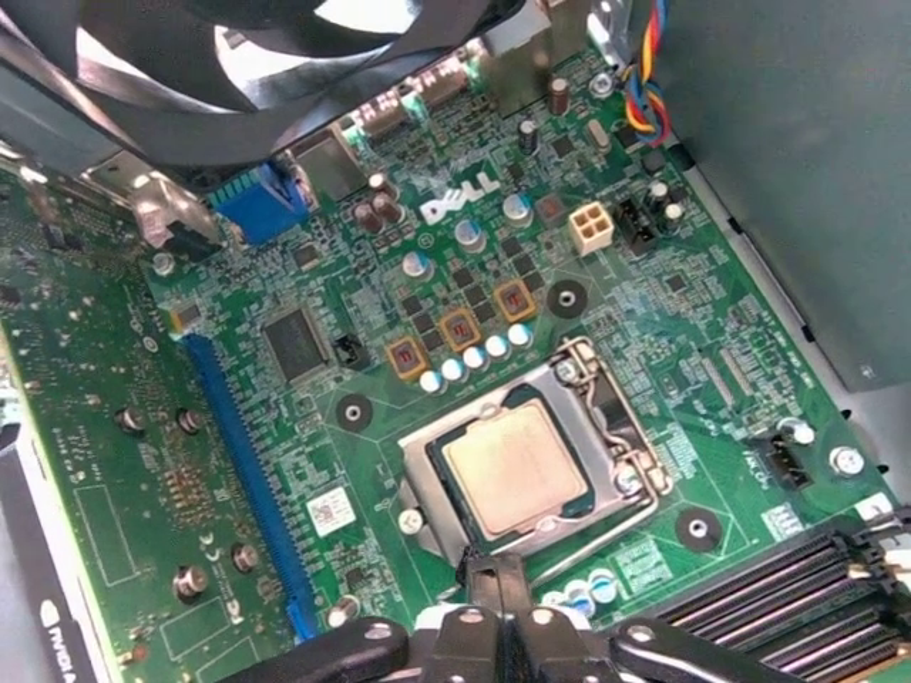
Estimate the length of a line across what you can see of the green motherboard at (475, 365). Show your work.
Actual span ≈ 18.9 cm
Opposite edges: (47, 456), (767, 304)
Span in pixels = √((767 − 47)² + (456 − 304)²) = 736 px
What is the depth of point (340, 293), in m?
0.190
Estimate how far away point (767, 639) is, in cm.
14.8
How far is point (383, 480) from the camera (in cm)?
17.8
